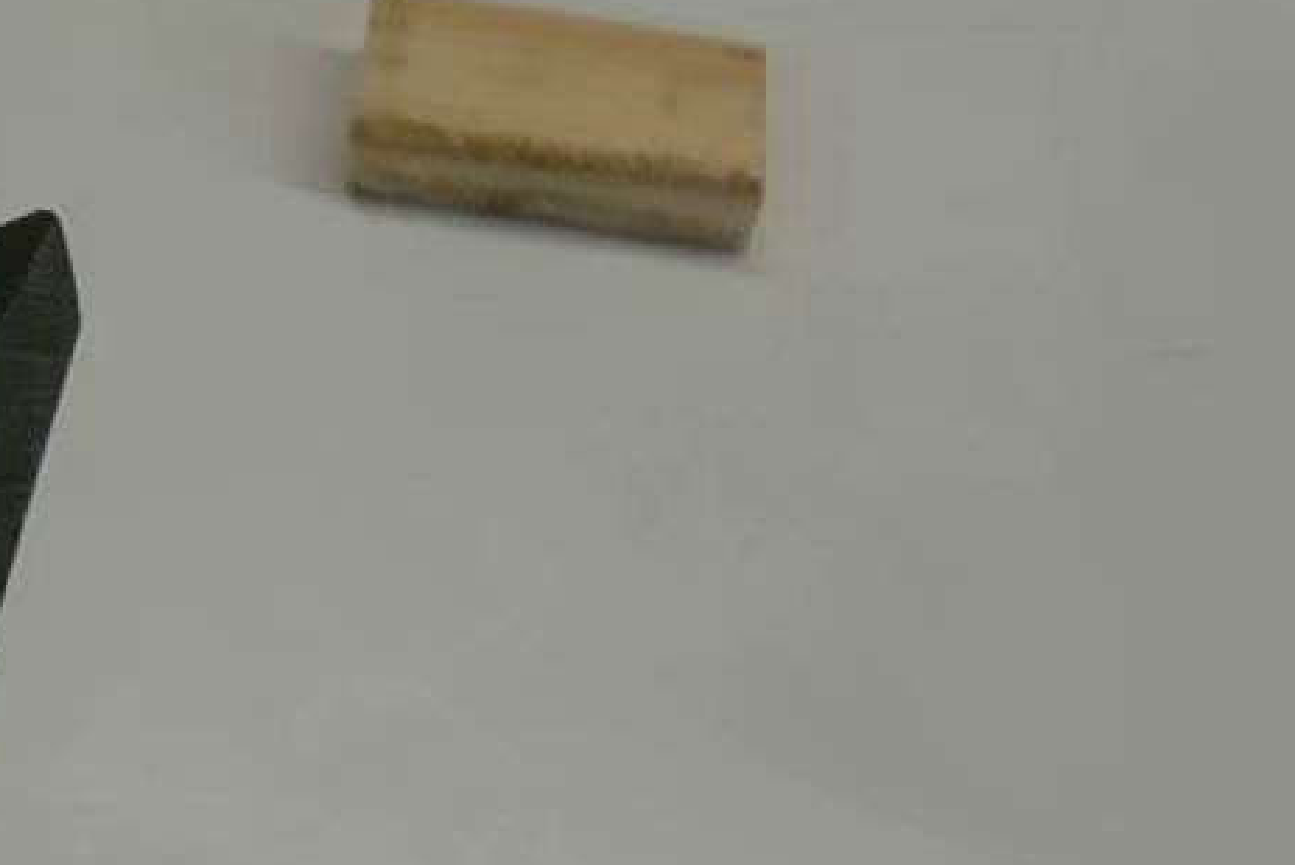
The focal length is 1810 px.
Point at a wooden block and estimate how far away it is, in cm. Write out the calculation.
Location: (532, 110)
Opposite edges: (359, 87), (763, 150)
Apparent size = sqrt((763 - 359)^2 + (150 - 87)^2) = 409 px
Real size: about 5.7 cm
Distance = focal length * real size / apparent size = 1810 * 5.7 / 409 = 25.2 cm
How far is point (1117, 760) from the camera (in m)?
0.221
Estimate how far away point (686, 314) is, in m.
0.253
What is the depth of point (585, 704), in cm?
21.4
